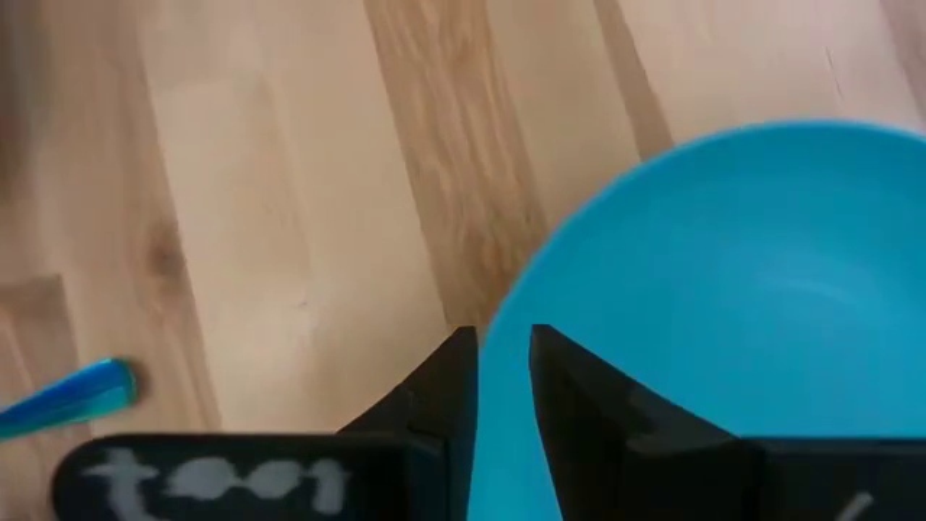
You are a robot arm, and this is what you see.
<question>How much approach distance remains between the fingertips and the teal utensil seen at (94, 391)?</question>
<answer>Roughly 1.6 inches.</answer>
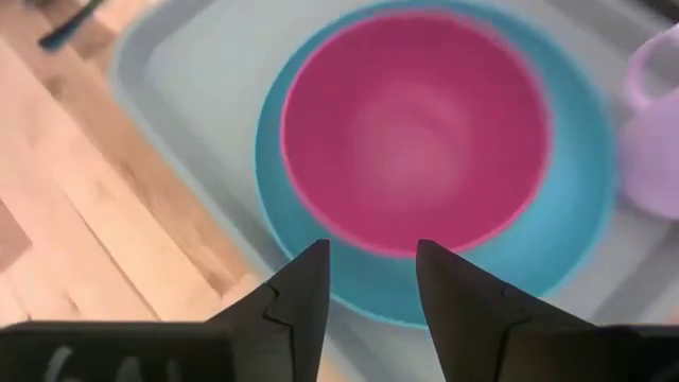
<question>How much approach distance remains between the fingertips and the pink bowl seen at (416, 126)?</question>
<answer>Roughly 6.0 inches.</answer>
